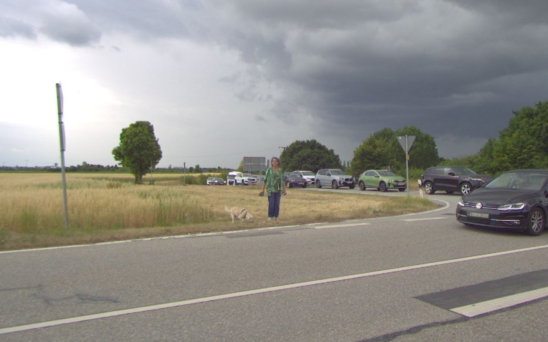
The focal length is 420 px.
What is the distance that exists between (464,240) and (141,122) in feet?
179

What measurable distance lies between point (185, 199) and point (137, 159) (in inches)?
1897

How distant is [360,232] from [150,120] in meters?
54.3

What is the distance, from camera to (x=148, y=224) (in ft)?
31.8

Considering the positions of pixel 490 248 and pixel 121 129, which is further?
pixel 121 129

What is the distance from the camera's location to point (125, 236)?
8127mm

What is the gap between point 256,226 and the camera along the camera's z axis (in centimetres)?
944

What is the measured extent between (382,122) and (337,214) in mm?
58247

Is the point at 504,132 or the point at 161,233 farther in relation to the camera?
the point at 504,132

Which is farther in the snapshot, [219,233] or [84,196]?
[84,196]

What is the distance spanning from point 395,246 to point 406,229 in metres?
1.96

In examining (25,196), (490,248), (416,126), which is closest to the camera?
(490,248)

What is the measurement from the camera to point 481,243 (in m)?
7.75

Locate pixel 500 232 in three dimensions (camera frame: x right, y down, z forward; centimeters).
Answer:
(485, 126, 890)

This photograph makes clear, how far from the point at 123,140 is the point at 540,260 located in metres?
56.7

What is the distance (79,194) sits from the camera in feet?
37.2

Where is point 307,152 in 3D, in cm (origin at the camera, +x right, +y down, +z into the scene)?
(572, -305, 7174)

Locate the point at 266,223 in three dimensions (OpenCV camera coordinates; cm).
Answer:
(-17, 117, 984)

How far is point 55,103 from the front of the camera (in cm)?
871

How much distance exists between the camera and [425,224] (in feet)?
32.7

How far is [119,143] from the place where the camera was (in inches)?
2227

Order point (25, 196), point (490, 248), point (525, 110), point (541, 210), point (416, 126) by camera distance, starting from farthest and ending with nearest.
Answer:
point (416, 126) > point (525, 110) > point (25, 196) > point (541, 210) > point (490, 248)

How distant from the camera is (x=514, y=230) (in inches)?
363
